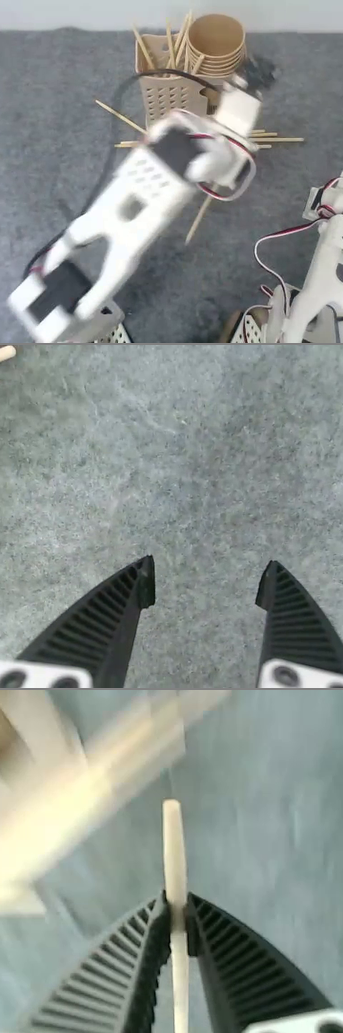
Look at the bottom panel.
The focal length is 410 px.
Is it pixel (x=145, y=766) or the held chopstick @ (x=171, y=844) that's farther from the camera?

Pixel (x=145, y=766).

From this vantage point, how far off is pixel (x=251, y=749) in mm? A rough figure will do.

251 millimetres.

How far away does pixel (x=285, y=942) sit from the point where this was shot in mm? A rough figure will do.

256 millimetres.

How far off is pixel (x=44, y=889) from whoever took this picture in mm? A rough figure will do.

257 millimetres.

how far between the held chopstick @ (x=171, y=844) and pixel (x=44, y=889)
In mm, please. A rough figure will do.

154 millimetres.

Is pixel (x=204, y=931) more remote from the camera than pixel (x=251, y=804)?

No.

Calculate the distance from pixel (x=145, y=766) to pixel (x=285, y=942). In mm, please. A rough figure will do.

142 millimetres.

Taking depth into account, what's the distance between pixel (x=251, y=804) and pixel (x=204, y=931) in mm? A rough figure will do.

156 millimetres.

